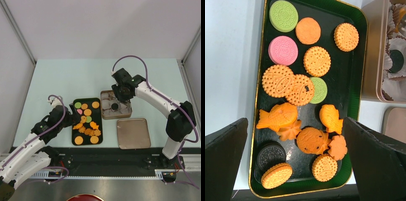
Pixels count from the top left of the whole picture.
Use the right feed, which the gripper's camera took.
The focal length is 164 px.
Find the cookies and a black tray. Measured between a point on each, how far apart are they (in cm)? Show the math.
Cookies: at (287, 83), depth ≈ 23.6 cm
Black tray: at (254, 125), depth ≈ 22.5 cm
Gap in the image plane ≈ 7.4 cm
Depth gap = 23.6 − 22.5 = 1.1 cm
Distance = √(gap in the image plane² + depth gap²) = √(7.4² + 1.1²) = 7.5 cm
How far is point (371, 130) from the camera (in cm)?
10.7
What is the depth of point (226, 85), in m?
0.229
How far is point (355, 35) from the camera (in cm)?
28.6
